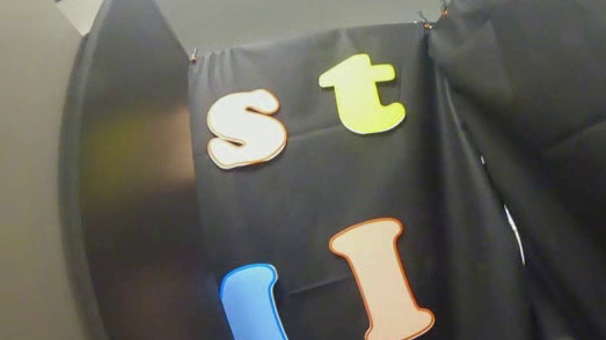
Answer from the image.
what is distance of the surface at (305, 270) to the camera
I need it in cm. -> 76
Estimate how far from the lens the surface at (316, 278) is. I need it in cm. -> 75
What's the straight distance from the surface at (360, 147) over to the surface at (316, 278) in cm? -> 36
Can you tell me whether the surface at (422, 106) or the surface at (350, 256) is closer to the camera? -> surface at (350, 256)
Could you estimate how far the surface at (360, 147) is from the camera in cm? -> 88
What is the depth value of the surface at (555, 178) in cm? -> 52
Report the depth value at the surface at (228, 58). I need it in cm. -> 99
